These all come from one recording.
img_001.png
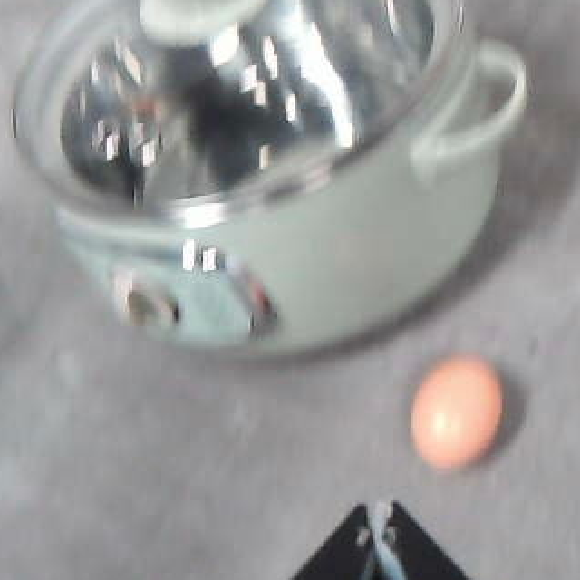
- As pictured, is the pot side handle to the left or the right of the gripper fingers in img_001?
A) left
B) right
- B)
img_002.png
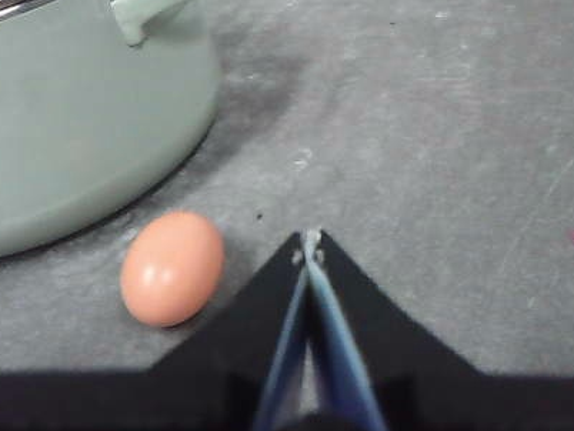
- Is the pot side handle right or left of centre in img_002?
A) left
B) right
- A)
